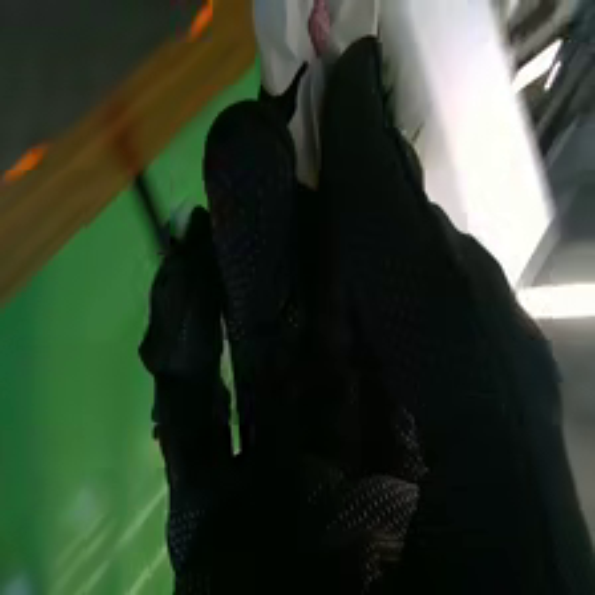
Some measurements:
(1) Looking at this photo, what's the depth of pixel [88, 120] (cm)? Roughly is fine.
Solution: 24
